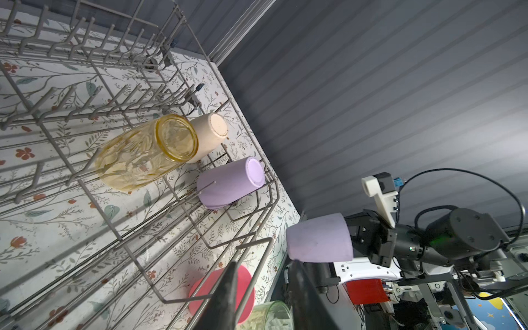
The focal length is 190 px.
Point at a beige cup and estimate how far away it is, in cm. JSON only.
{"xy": [209, 125], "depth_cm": 34.6}
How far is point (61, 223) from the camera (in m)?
0.251
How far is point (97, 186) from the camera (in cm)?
29.8
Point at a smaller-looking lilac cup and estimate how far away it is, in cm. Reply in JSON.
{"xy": [237, 178], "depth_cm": 34.8}
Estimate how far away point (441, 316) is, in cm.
67.9
